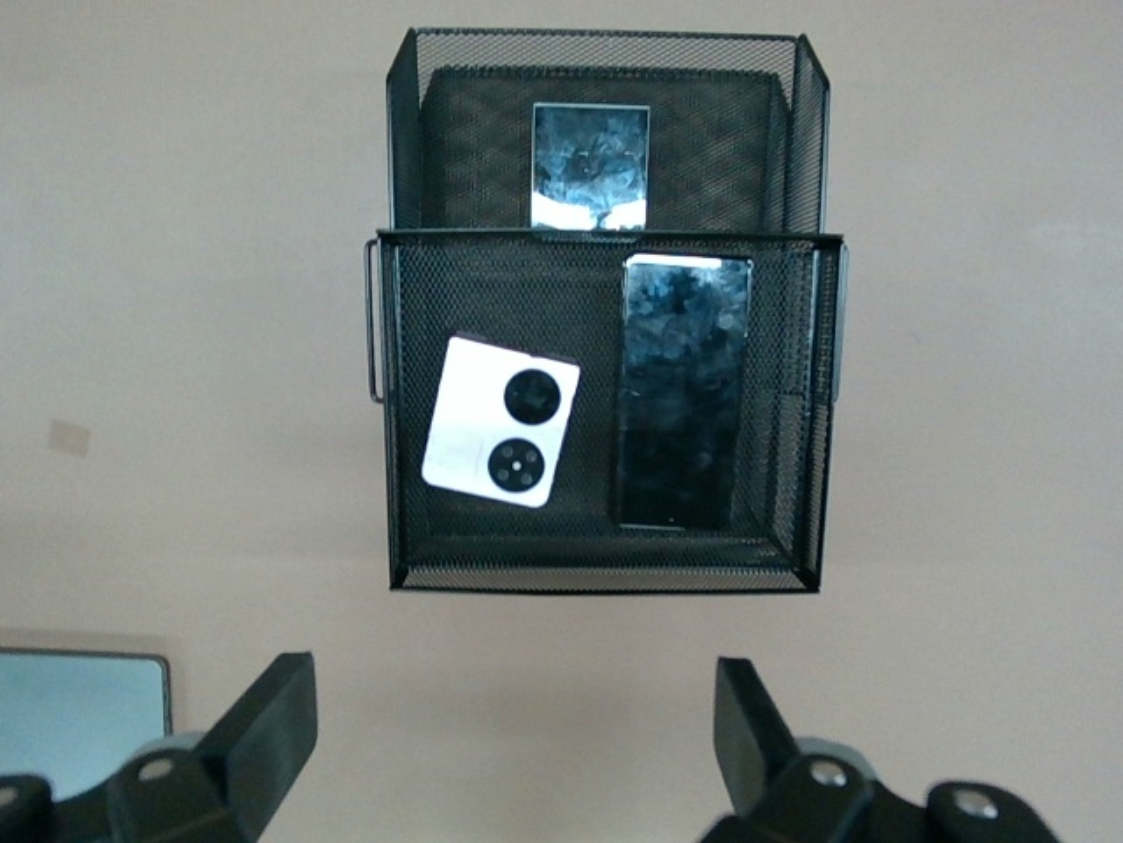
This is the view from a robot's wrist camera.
### Which appears later when sweeping across the photo from left to right, the shut silver laptop or the long black phone near (681, 392)?
the long black phone

### To check whether a tray fits between them, you run a ruler from the small dark phone near (590, 167) toward the shut silver laptop. Which way in the picture does it point, left or right?
left

### Putting the lilac phone near (502, 422) and the long black phone near (681, 392) in a lunchbox without changing their sideways order in the image, on which side does the long black phone near (681, 392) end up: right or left?
right

### If you rotated this photo by 180 degrees, would the long black phone near (681, 392) be the lower of the two, compared with the shut silver laptop?
yes

